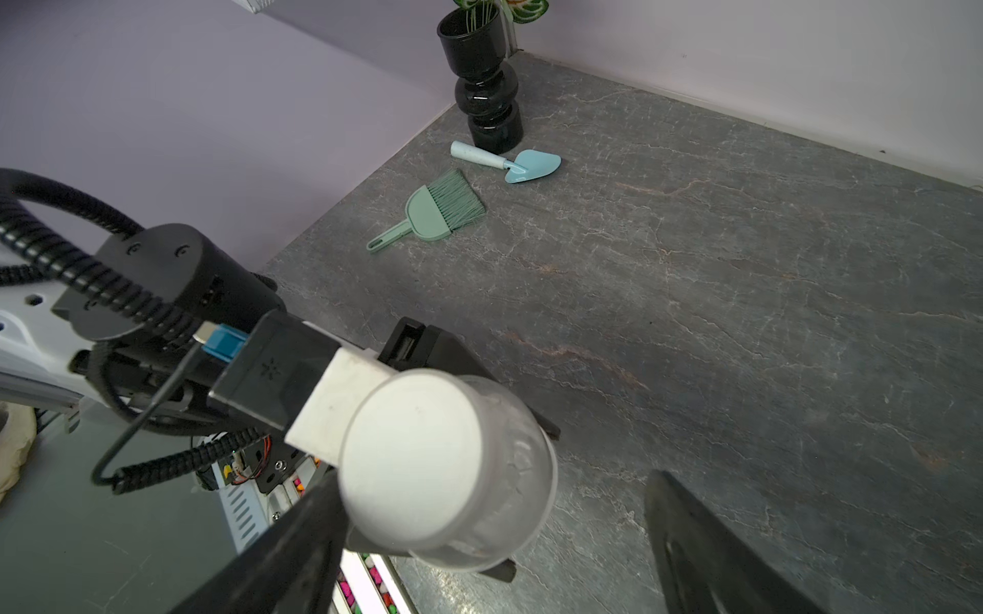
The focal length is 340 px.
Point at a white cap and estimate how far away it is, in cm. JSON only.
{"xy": [414, 448], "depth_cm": 8.7}
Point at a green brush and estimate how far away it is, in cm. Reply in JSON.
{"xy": [445, 205], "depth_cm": 56.1}
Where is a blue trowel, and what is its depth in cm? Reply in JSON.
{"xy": [534, 165], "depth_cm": 55.2}
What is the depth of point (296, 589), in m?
0.078
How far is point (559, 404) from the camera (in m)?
0.379
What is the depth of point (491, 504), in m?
0.091
